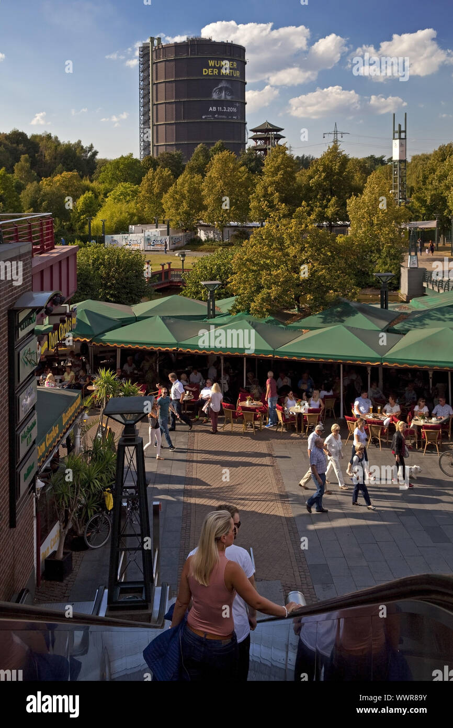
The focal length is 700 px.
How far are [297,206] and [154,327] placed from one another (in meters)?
37.4

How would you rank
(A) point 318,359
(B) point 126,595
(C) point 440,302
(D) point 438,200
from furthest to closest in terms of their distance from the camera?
(D) point 438,200, (C) point 440,302, (A) point 318,359, (B) point 126,595

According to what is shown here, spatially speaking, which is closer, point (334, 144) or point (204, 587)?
point (204, 587)

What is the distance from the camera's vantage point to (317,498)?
41.7ft

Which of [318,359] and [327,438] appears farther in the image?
[318,359]

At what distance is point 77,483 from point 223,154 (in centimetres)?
6576

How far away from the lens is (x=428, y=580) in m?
3.37

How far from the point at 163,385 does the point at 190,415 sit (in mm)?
2478

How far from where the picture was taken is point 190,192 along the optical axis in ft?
251

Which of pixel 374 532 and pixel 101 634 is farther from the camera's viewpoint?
pixel 374 532

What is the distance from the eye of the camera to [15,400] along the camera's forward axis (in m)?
8.62

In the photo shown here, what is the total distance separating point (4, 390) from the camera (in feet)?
27.9

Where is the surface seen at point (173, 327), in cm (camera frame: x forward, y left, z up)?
(2073, 158, 108)

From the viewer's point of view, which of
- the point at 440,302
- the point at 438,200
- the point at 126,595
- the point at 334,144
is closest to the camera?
the point at 126,595

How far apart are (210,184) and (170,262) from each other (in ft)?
57.6

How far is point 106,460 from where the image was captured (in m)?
11.7

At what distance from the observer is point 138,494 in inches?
328

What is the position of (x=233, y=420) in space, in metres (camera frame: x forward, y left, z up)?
(19.36, -0.20, -1.56)

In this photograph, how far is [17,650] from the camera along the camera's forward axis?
13.5ft

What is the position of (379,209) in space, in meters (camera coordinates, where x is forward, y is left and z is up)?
(41.53, -9.11, 9.17)

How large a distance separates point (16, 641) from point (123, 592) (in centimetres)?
432

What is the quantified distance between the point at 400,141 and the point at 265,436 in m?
69.5

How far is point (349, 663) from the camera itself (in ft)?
13.0
